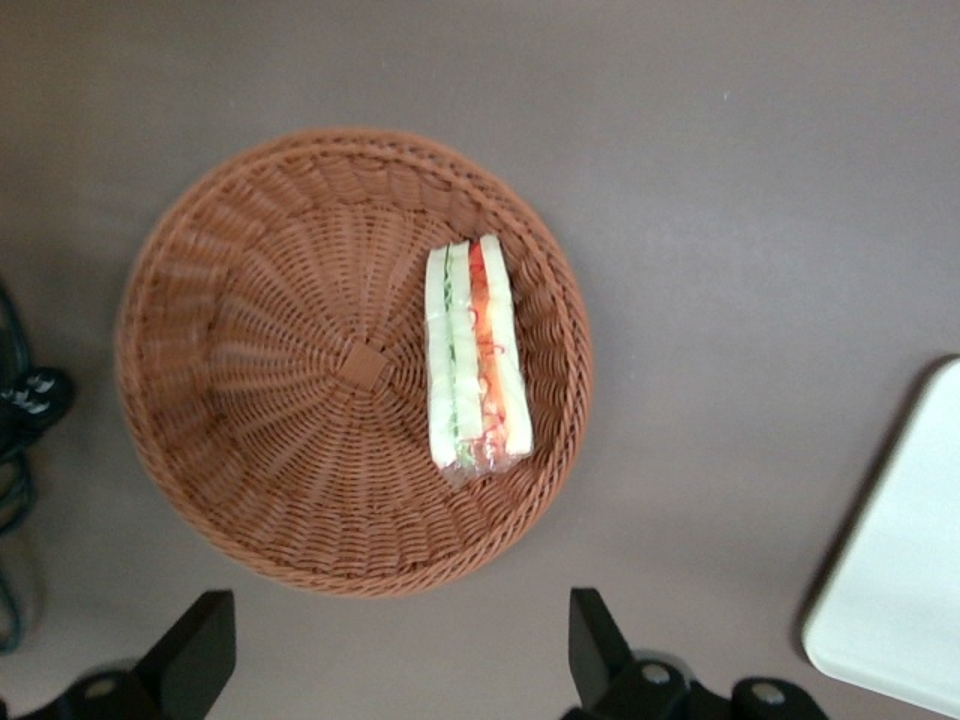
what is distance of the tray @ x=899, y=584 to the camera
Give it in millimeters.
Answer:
Approximately 439 mm
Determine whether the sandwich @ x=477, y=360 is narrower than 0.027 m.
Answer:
No
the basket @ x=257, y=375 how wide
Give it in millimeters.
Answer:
Approximately 289 mm
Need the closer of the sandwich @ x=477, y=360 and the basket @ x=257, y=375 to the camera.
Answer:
The sandwich
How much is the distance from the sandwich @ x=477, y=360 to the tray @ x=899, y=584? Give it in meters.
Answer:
Approximately 0.382 m
